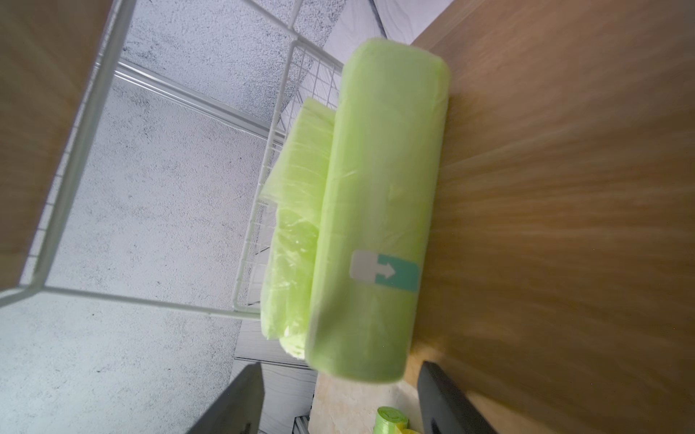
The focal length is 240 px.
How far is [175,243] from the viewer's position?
21.83 inches

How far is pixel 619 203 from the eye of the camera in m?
0.06

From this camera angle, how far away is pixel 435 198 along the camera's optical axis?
0.11 m

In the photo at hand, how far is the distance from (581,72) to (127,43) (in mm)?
647

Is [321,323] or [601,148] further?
[321,323]

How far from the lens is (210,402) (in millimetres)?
590

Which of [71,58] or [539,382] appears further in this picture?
[71,58]

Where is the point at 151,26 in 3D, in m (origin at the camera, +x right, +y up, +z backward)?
(-0.311, 0.310, -0.396)

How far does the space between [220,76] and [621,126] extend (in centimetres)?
58.7

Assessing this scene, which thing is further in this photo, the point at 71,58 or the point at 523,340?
the point at 71,58

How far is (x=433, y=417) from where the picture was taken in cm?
7.8

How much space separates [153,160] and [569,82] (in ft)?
2.22

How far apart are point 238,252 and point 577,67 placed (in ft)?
2.13

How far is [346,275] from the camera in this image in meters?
0.09

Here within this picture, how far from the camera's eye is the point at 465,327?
91 millimetres

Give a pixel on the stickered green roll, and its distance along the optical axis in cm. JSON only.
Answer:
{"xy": [379, 210], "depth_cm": 9.2}

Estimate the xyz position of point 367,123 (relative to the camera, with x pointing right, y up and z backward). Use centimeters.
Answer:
(1.0, 3.9, -9.5)

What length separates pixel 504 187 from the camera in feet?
0.29
